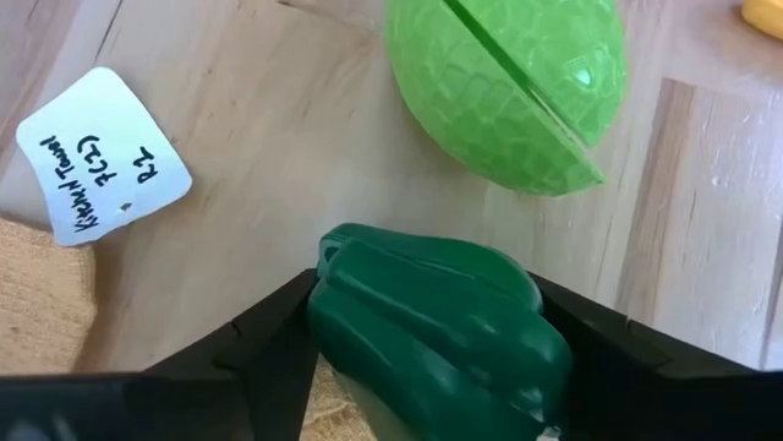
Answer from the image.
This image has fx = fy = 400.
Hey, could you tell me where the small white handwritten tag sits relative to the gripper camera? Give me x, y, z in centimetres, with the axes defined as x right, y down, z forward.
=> [-8.1, -1.9, 11.2]
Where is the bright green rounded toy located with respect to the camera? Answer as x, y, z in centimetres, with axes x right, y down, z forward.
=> [2.2, -2.4, 7.3]
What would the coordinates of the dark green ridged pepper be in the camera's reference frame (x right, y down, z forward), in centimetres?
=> [0.8, 2.0, 7.4]
